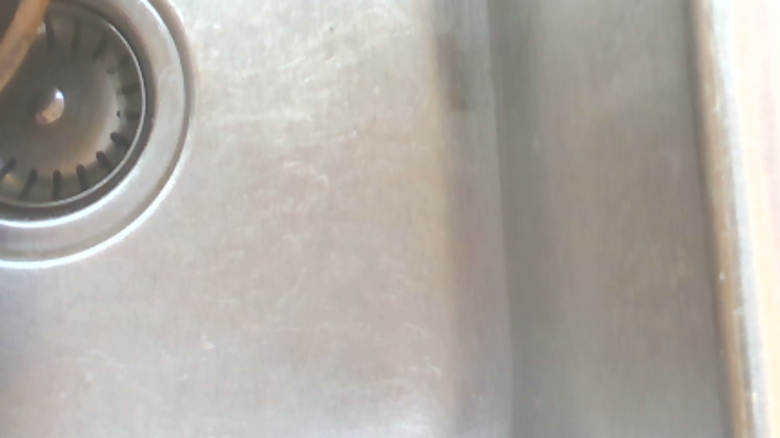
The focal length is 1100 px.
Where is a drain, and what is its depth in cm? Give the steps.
Position in the image: (64, 131)
Edge pixels: (5, 200), (124, 39)
Size in the image = sqrt((124 - 5)^2 + (200 - 39)^2) = 200 px
Real size: about 7.4 cm
Depth = focal length * real size / size in the image = 1100 * 7.4 / 200 = 40.7 cm
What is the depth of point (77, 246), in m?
0.410
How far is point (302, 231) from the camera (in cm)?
40.9
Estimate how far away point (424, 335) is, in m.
0.408
